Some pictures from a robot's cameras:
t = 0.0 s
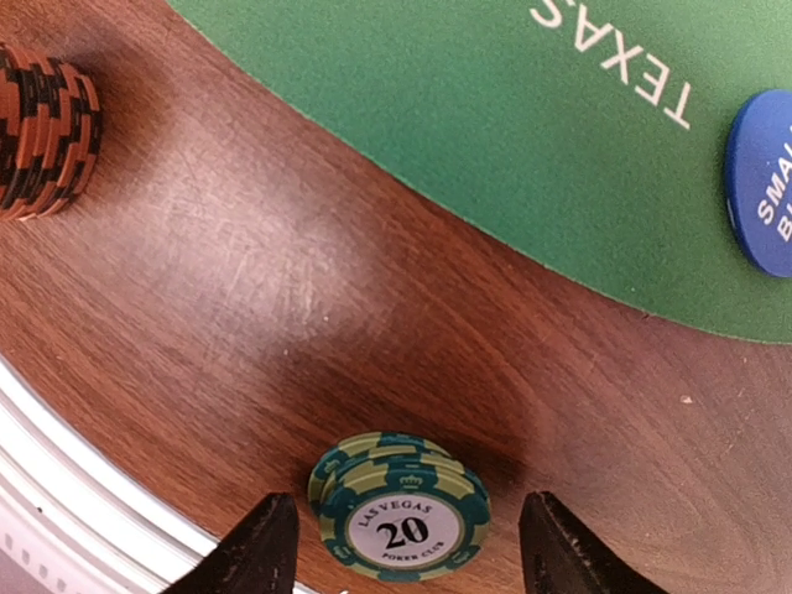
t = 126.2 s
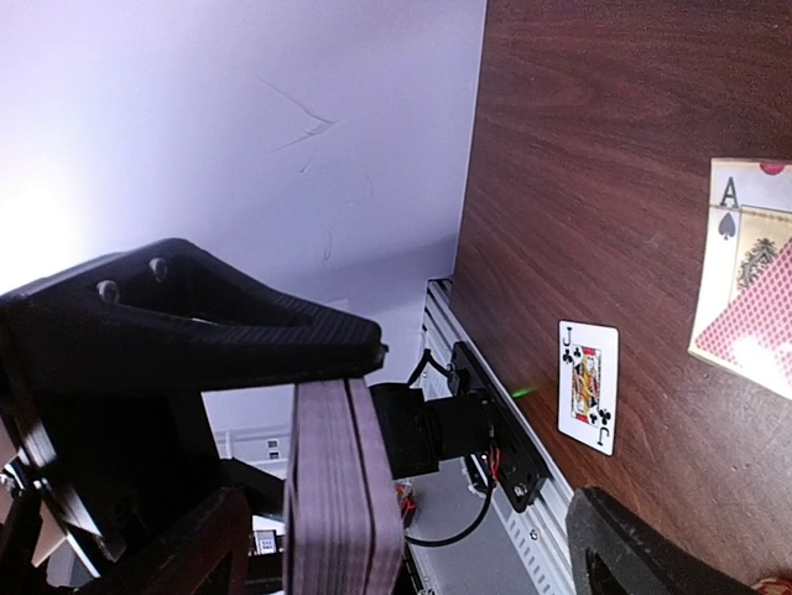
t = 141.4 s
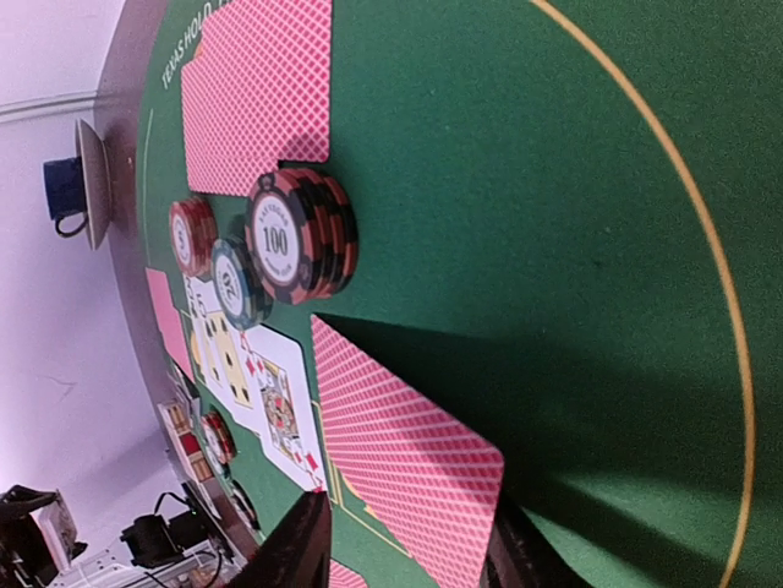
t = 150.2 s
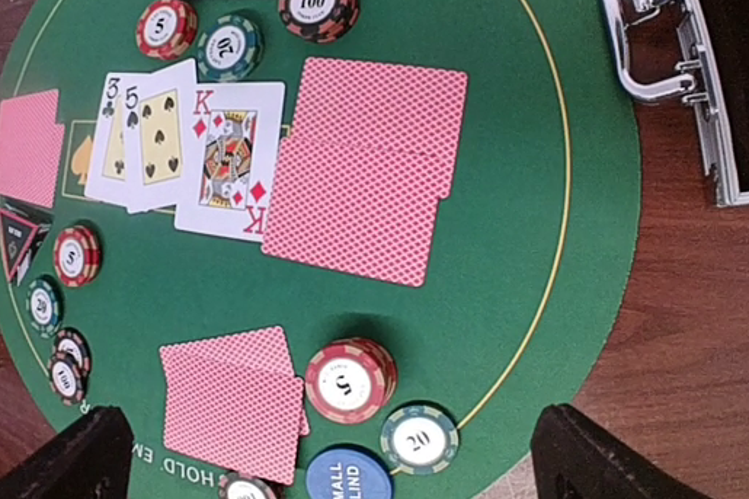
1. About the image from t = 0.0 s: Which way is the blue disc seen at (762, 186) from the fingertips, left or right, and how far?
Seen from the wrist camera, the blue disc seen at (762, 186) is offset from the fingertips by 8.3 cm to the right.
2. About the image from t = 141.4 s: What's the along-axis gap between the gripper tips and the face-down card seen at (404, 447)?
The approach depth from the fingertips to the face-down card seen at (404, 447) is about 2.0 cm.
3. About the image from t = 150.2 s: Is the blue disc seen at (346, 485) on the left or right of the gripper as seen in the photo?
The blue disc seen at (346, 485) is positioned to the gripper's right.
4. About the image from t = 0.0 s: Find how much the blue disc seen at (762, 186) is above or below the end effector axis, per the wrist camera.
Aligning the fingers with the blue disc seen at (762, 186), as seen in the wrist camera, takes a vertical move of 8.2 cm up.
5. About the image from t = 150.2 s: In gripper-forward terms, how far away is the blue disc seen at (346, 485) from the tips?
The blue disc seen at (346, 485) lies ahead of the gripper tips, along the gripper axis, by 8.3 cm.
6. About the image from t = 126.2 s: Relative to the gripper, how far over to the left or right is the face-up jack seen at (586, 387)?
Laterally, the face-up jack seen at (586, 387) lies away from the gripper tips by 12.9 cm to the right.
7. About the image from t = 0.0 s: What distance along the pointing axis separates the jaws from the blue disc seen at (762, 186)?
The forward distance from the fingertips along the approach axis to the blue disc seen at (762, 186) is 1.4 cm.
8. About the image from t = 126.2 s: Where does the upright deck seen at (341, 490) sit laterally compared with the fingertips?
To be in line with the upright deck seen at (341, 490), the fingertips should slide 1.0 cm to the left.
